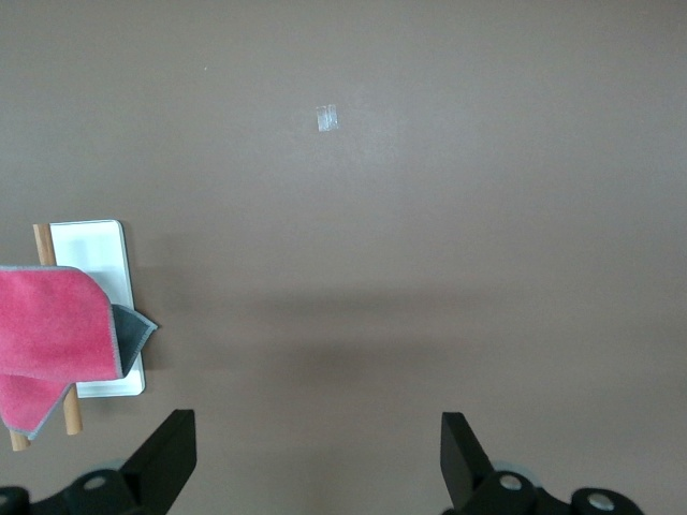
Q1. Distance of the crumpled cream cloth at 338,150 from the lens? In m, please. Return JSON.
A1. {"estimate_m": null}

Q2. I need to know which of the spot at 317,30 and the spot at 326,449 is farther from the camera. Return JSON.
A2. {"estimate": "spot at 326,449"}

Q3. Find the depth of the spot at 287,56. In m, please. Return JSON.
A3. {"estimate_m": 0.504}

Q4. Can the camera see the cloth right now? Return JSON.
A4. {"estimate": true}

